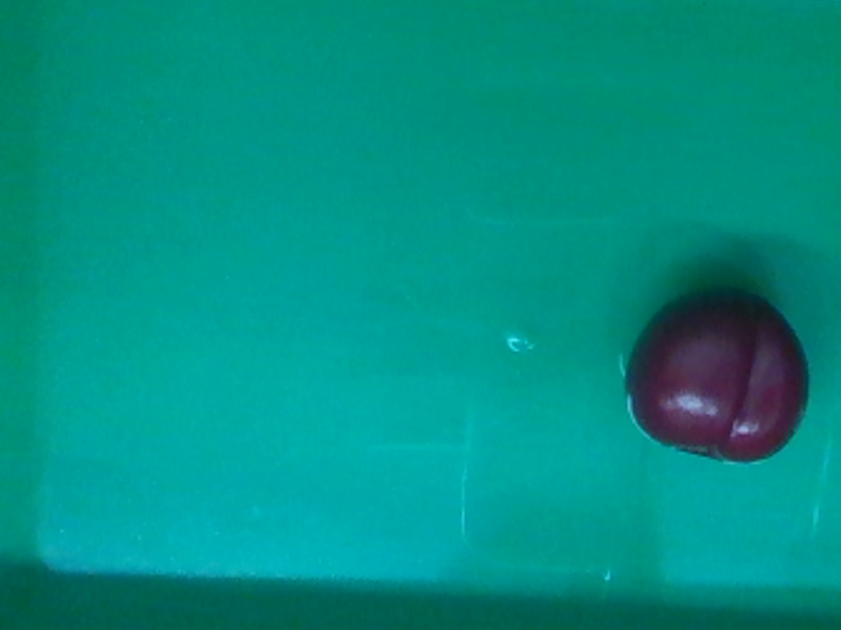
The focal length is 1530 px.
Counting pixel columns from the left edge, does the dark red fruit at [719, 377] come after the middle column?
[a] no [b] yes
[b] yes

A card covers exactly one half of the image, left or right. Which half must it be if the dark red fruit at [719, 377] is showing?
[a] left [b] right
[a] left

